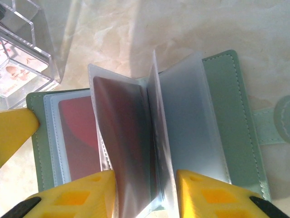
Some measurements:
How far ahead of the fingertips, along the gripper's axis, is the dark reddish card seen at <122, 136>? Approximately 0.7 in.
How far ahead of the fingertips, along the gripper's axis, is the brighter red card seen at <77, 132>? Approximately 1.5 in.
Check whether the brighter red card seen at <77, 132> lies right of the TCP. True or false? False.
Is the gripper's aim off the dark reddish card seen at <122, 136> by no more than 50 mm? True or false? True.
